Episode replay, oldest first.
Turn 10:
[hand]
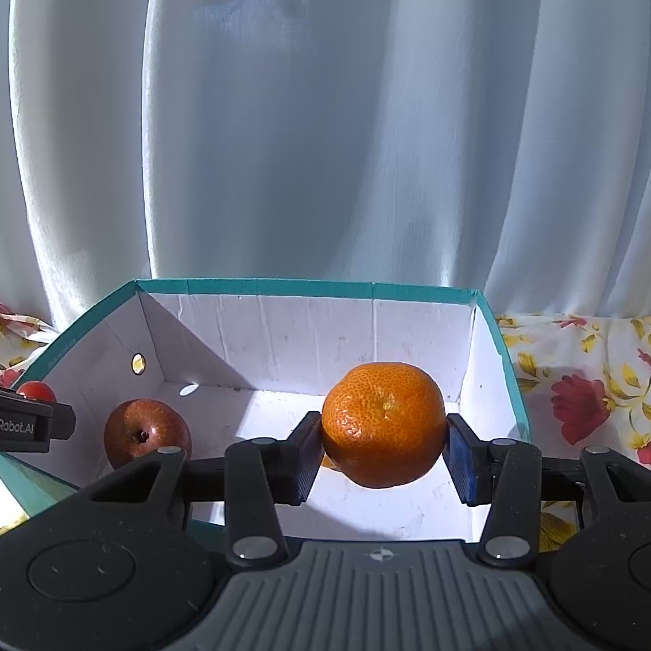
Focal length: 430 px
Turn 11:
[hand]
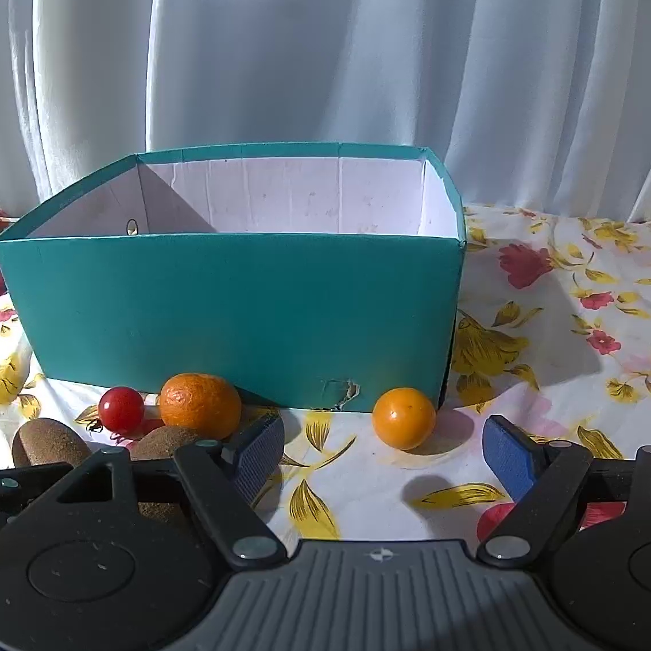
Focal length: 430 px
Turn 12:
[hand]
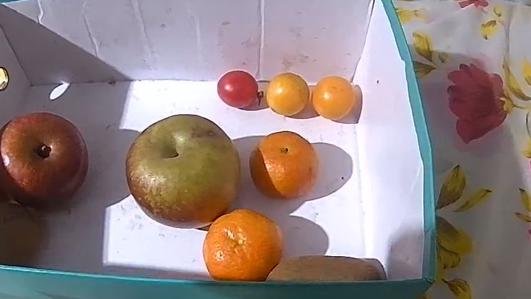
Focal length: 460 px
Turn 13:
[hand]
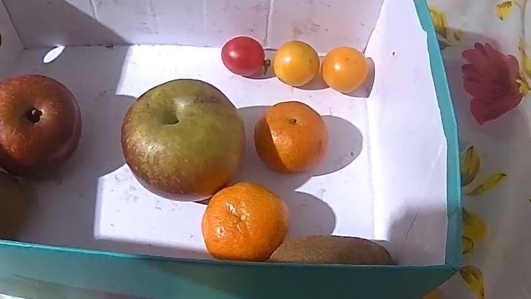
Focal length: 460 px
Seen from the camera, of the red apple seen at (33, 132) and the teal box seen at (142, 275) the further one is the red apple.
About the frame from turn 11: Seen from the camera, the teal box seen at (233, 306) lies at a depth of 198 millimeters.
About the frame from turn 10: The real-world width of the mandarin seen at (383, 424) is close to 38 millimeters.
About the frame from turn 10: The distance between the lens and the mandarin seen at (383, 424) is 120 millimeters.
